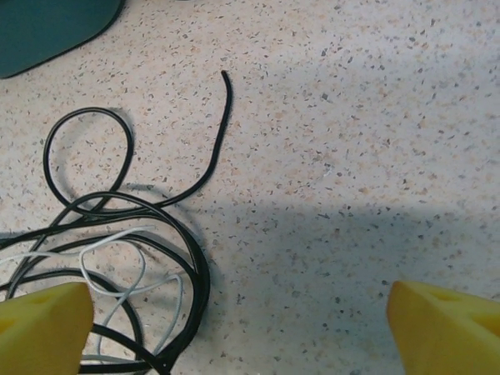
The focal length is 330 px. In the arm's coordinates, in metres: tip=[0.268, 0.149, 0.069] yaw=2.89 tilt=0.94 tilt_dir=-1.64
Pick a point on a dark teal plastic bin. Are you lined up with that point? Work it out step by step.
Dark teal plastic bin: at (25, 18)
Spot straight below the gripper: (272, 312)
Error right in the picture ≈ -0.146 m
Error up in the picture ≈ 0.180 m
Picture right, in the arm's axes = (cos(yaw), sin(yaw)) = (cos(2.89), sin(2.89)) = (-0.969, 0.249)
Picture up, in the arm's axes = (-sin(yaw), cos(yaw)) = (-0.249, -0.969)
Move = error right × picture right + error up × picture up = -0.146 × (-0.969, 0.249) + 0.180 × (-0.249, -0.969) = (0.097, -0.211) m
Goal = tip + move = (0.268, 0.149) + (0.097, -0.211) = (0.365, -0.062) m
Distance to move = √(0.097² + (-0.211)²) = 0.232 m
Lined up (within 0.02 m)? 0.232 ≥ 0.02, so no
